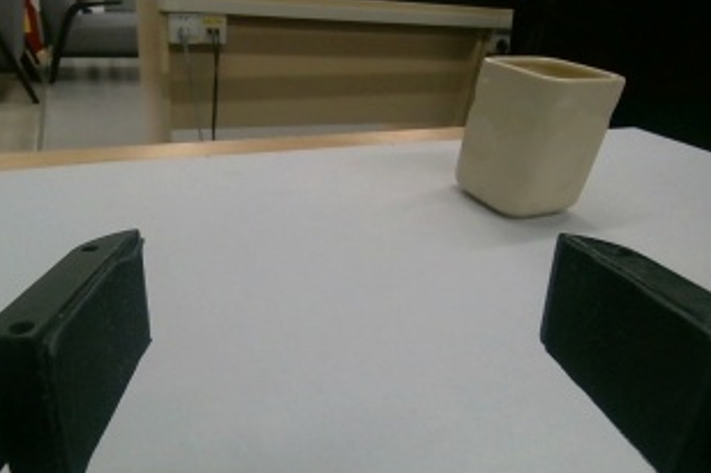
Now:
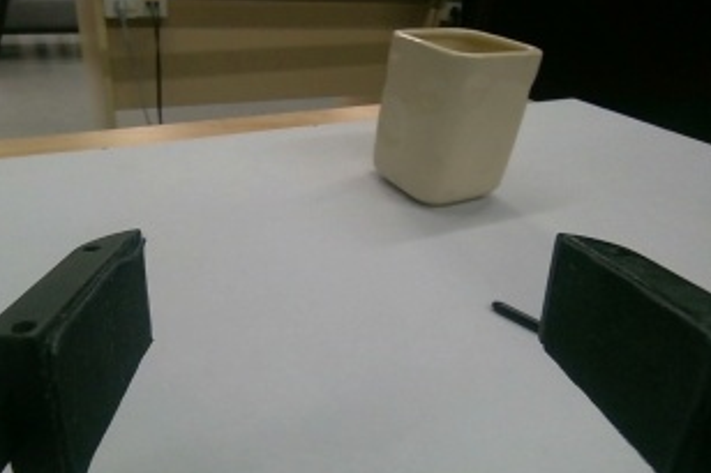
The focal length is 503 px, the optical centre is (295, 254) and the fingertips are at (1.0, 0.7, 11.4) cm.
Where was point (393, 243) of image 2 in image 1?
[468, 251]
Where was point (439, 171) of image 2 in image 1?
[524, 186]
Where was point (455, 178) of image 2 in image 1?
[539, 193]
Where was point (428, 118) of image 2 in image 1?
[516, 136]
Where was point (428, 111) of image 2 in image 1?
[517, 130]
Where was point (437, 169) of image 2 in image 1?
[521, 184]
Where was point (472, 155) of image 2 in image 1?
[555, 172]
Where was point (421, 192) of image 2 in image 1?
[504, 205]
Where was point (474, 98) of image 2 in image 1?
[562, 118]
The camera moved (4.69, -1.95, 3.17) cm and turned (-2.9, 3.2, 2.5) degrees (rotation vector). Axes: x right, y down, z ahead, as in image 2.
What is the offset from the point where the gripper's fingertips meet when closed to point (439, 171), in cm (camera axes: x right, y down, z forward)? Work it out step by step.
In image 1: (524, 186)
Lens distortion: small
Without the rotation = (524, 186) rotated by (2.9, -3.2, -2.5) degrees = (489, 153)
Shift in x = 489 − 439 = 50 px
Pixels from centre = 489 − 295 = 194 px
Depth = (focal length × move right − pixels from centre × move ahead) / shift = (503 × 4.69 − 194 × 3.17) / 50 = (2359.07 − 614.98) / 50 = 1744.09 / 50 = 34.9 cm
Right of the camera = (x − centre x) × depth / focal length = (439 − 295) × 34.9 / 503 = 10.0 cm
Down from the camera = (y − centre y) × depth / focal length = (171 − 254) × 34.9 / 503 = -5.8 cm
Offset = (right, down, depth) − fingertips = (10.0, -5.8, 34.9) − (1.0, 0.7, 11.4) = (9.0, -6.5, 23.5) cm
If I closed now, would that point be between the fingertips? no
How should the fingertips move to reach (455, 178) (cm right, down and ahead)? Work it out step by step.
In image 1: (539, 193)
Lens distortion: small
Without the rotation = (539, 193) rotated by (2.9, -3.2, -2.5) degrees = (504, 159)
Shift in x = 504 − 455 = 49 px
Pixels from centre = 504 − 295 = 209 px
Depth = (focal length × move right − pixels from centre × move ahead) / shift = (503 × 4.69 − 209 × 3.17) / 49 = (2359.07 − 662.53) / 49 = 1696.54 / 49 = 34.6 cm
Right of the camera = (x − centre x) × depth / focal length = (455 − 295) × 34.6 / 503 = 11.0 cm
Down from the camera = (y − centre y) × depth / focal length = (178 − 254) × 34.6 / 503 = -5.2 cm
Offset = (right, down, depth) − fingertips = (11.0, -5.2, 34.6) − (1.0, 0.7, 11.4) = (10.0, -5.9, 23.2) cm
If I closed now, would that point be between the fingertips? no
